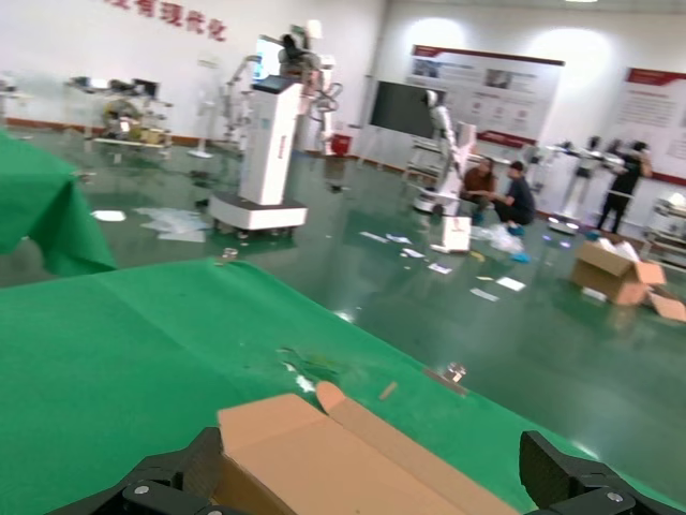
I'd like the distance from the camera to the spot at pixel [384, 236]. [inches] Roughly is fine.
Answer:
~150 inches.
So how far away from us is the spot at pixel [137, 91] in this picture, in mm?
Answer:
~5043 millimeters.
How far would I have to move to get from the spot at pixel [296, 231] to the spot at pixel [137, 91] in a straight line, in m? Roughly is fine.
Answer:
~3.17 meters.
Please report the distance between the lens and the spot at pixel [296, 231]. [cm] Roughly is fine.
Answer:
~350 centimeters.
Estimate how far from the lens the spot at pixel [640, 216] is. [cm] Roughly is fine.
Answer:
~534 centimeters.
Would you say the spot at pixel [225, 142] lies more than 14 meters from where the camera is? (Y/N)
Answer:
N.
